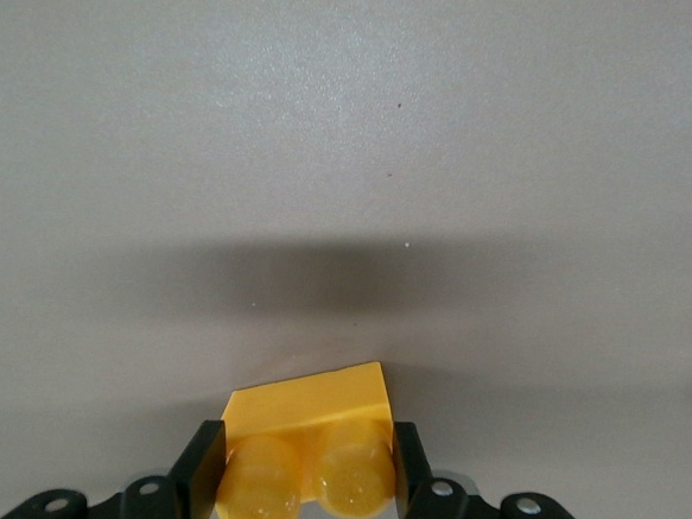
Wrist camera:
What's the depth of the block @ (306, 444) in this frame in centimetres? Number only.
15.1
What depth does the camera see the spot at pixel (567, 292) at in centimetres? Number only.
18.5
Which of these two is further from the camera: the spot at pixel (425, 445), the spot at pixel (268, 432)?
spot at pixel (425, 445)
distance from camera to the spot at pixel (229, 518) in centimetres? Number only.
13.5
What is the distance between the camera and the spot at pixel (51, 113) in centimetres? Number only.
16.7
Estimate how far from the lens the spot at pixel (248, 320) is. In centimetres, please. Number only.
18.3
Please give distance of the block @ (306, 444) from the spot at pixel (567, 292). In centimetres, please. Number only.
11.8
